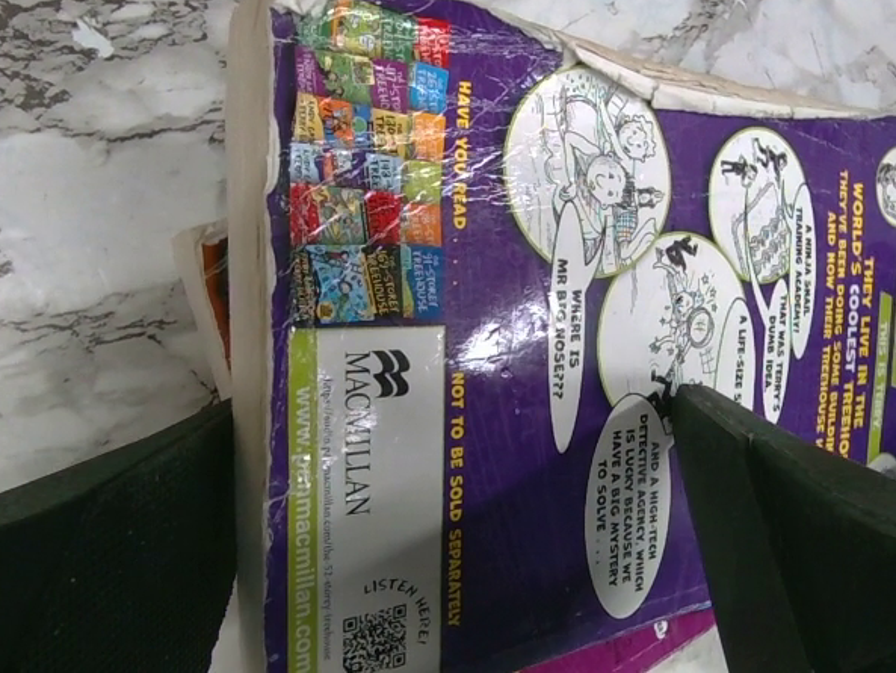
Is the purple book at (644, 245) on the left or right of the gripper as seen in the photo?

Right, that's it.

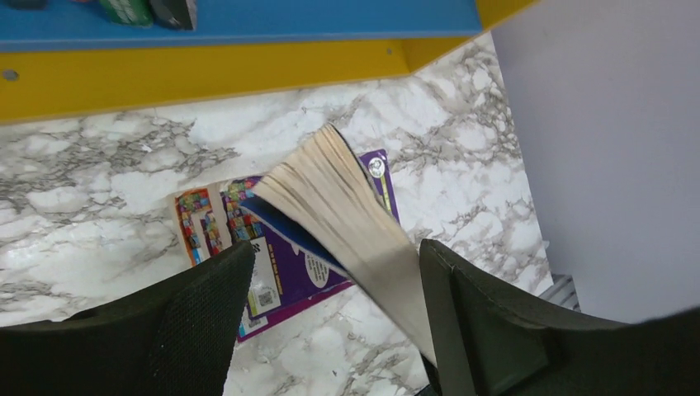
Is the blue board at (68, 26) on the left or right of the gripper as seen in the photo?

Left, that's it.

